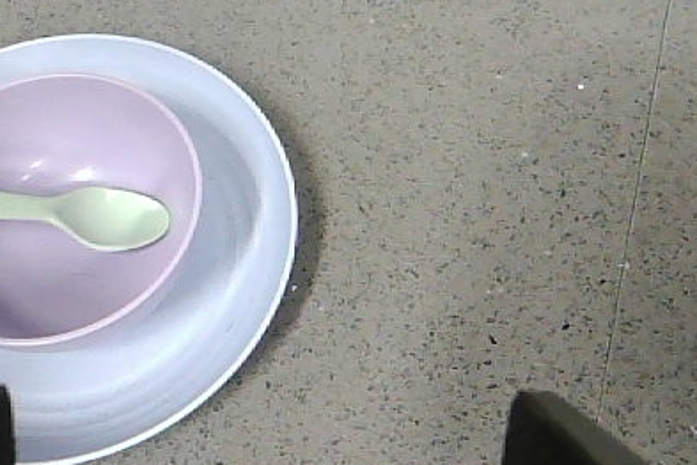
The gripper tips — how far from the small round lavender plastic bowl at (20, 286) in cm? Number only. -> 30.4
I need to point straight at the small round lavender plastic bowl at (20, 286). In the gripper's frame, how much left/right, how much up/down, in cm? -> 10.9 to the left, 9.7 down
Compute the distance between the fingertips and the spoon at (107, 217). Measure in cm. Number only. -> 29.9
